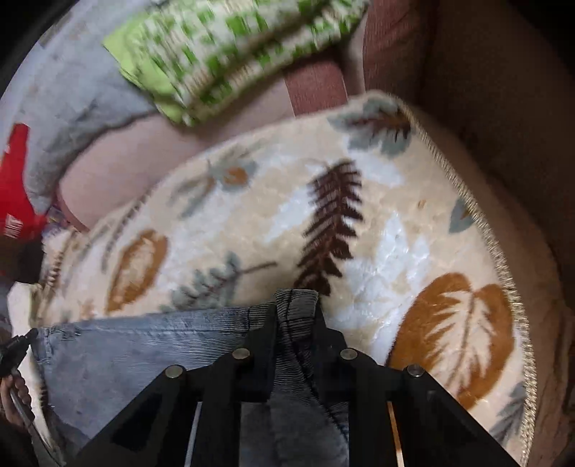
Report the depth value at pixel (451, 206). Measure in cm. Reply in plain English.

16.3 centimeters.

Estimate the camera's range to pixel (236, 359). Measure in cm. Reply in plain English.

7.3 centimeters from the camera.

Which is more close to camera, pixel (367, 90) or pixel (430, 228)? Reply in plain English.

Pixel (430, 228), I think.

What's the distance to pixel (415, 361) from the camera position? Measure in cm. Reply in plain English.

I'd estimate 11.9 centimeters.

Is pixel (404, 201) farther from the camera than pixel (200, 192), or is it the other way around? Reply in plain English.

I'd go with pixel (200, 192).

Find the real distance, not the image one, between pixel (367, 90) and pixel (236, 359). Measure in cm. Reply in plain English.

approx 40.7 centimeters

